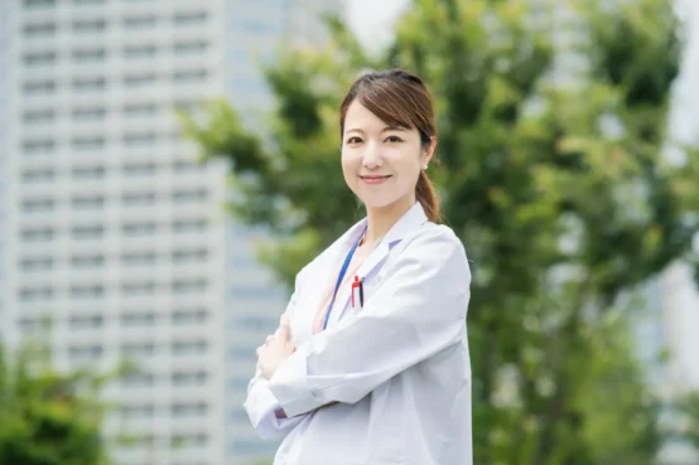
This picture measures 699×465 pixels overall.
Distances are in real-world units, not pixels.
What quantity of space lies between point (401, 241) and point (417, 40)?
9.15 meters

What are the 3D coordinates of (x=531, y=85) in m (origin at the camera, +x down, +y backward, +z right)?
(-1.79, -11.77, 2.21)

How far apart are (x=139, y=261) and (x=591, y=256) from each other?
2467 inches

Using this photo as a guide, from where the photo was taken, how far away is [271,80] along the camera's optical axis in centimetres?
1185

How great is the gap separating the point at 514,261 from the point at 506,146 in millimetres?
1517

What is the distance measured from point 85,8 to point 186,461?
35.2 meters

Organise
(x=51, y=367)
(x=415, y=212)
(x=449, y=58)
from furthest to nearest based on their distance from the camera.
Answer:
(x=51, y=367) → (x=449, y=58) → (x=415, y=212)

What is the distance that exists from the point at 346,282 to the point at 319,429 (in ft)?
1.14

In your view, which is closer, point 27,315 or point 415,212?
point 415,212

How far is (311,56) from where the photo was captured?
38.5 ft

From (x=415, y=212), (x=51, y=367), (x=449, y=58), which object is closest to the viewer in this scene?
(x=415, y=212)

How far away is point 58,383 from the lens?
42.7ft

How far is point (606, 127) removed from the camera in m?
11.4

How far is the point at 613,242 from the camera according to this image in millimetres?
10899

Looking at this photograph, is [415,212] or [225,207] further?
[225,207]

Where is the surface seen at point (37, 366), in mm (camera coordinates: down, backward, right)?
(1814, -13227, -4235)

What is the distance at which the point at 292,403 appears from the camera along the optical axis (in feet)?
6.47

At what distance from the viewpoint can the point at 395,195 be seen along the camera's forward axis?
2160 millimetres

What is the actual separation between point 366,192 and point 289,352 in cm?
39

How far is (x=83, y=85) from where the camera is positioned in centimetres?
7411

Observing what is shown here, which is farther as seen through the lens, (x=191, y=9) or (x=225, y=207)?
(x=191, y=9)

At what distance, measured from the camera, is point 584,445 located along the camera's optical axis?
14.5 m

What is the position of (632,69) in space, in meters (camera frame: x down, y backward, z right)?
(-1.93, -11.51, 3.36)
